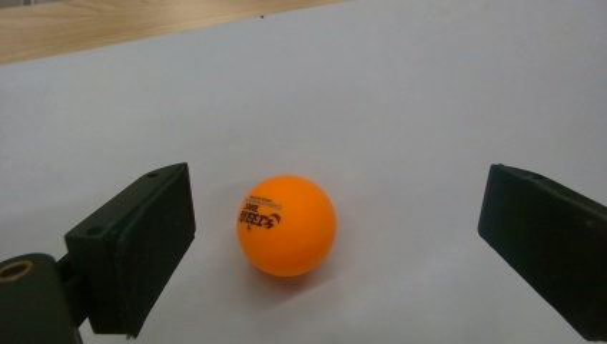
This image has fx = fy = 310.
**So how far away from us is the orange ball in this picture?**
0.109 metres

**How wide is the orange ball, for grasping purposes?**
0.038 metres

